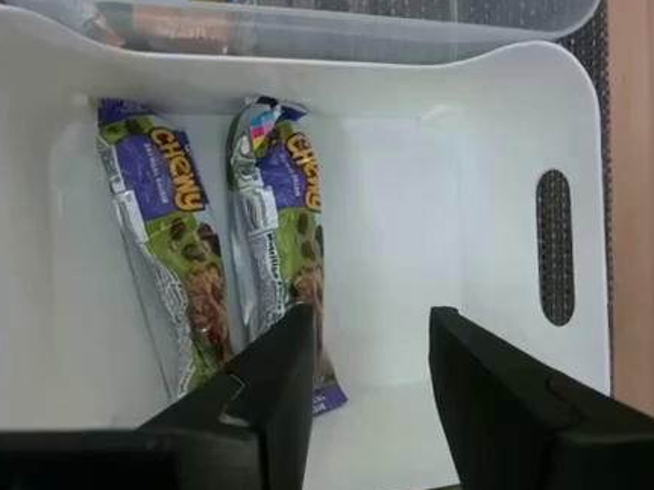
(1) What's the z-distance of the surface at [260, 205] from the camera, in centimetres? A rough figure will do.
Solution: around 19 centimetres
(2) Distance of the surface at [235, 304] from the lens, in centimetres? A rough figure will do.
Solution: around 19 centimetres
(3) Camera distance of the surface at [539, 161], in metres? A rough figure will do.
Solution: around 0.18 metres
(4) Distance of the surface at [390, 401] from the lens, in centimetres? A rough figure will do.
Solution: around 21 centimetres
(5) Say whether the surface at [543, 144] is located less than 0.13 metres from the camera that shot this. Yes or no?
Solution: no
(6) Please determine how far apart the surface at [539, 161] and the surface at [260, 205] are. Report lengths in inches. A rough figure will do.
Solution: around 4 inches
